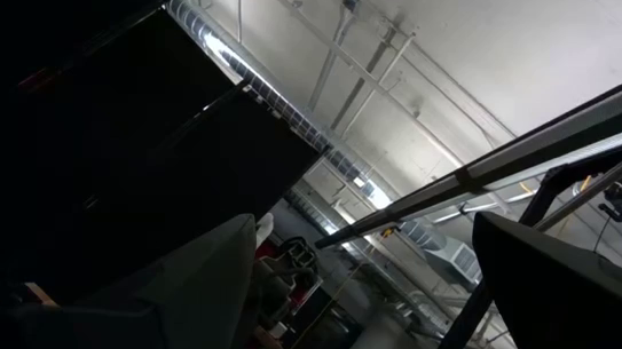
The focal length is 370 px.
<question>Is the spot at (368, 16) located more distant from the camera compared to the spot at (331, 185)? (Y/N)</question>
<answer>N</answer>
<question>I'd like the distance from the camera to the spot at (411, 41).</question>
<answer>2.67 m</answer>
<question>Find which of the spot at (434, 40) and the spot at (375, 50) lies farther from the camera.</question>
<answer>The spot at (375, 50)</answer>
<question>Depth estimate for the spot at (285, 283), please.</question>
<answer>0.47 m</answer>
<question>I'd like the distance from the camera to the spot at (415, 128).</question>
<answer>3.34 m</answer>
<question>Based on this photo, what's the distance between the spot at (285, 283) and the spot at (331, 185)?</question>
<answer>4.88 m</answer>
